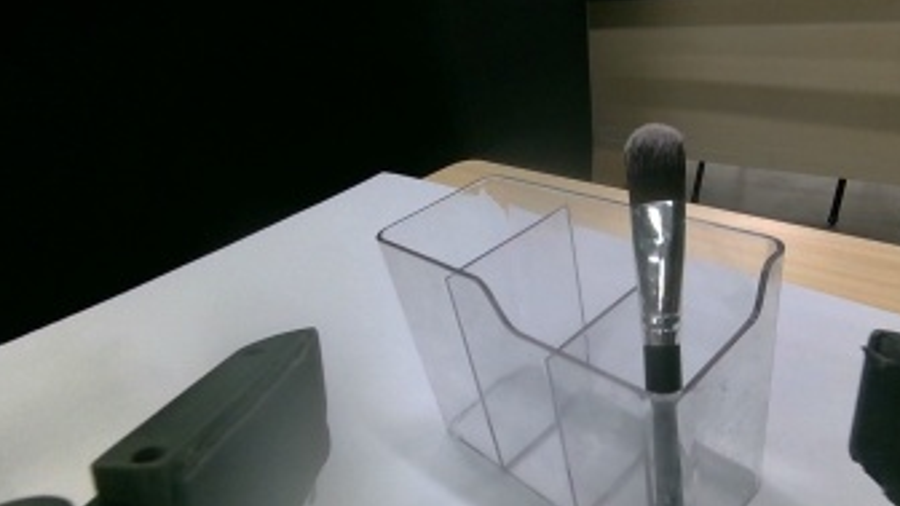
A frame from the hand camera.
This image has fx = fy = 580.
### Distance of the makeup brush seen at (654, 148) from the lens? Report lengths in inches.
The camera is 7.0 in from the makeup brush seen at (654, 148).

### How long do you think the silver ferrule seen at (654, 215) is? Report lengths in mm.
44 mm or so.

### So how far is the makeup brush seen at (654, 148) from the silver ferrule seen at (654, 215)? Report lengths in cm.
Around 2.0 cm, point to point.

